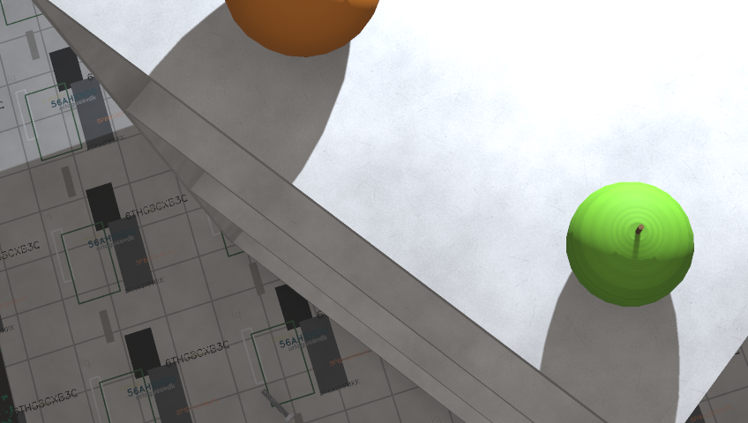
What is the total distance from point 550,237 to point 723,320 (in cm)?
9.5

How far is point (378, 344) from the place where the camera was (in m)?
1.366

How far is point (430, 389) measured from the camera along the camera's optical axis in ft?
4.435

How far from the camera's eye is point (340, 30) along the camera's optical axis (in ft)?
2.075

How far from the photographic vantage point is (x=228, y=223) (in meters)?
1.337

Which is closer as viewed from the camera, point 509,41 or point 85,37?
point 509,41

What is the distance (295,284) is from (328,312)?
1.91 inches

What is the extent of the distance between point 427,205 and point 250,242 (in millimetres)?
759

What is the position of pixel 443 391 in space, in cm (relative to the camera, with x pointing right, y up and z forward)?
(7.4, -19.2, 135.1)

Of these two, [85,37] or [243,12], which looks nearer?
[243,12]

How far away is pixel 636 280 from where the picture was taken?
0.595 metres

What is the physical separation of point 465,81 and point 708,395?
2.566 feet

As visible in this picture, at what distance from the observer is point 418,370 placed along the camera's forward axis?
1.357 meters

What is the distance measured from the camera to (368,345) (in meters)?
1.366

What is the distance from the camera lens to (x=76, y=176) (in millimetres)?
1439

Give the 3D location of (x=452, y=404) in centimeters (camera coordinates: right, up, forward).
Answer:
(8.3, -20.4, 134.7)
